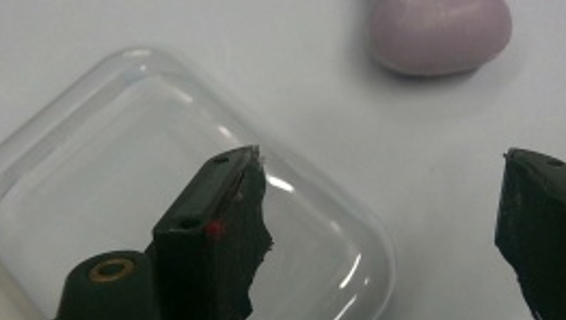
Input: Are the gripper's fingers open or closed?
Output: They are open, with a wide gap between them.
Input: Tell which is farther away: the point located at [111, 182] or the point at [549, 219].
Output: the point located at [111, 182]
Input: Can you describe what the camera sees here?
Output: A clear plastic container with rounded corners sits on a pale surface, partly out of frame at the left. A smooth, rounded pinkish-purple object is at the top right, cut off by the edge of the photo. Two dark gripper fingers with ragged edges reach in from the bottom and the right.
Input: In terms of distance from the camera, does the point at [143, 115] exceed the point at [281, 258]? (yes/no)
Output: yes
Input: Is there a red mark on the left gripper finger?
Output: Yes, there is a small red spot on it.
